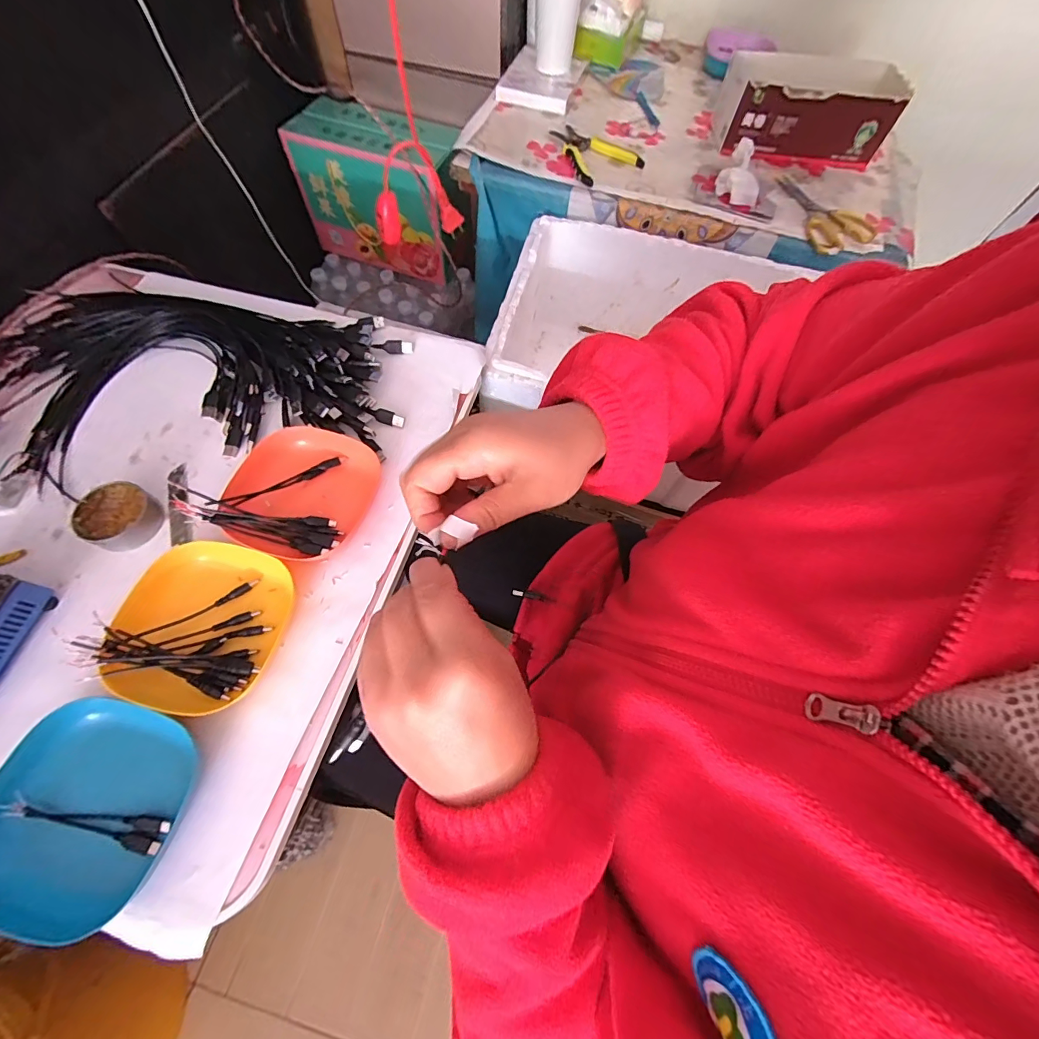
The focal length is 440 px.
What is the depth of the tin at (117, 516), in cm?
43.3
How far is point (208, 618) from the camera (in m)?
0.377
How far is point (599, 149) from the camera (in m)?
0.714
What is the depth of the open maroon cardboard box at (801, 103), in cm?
73.2
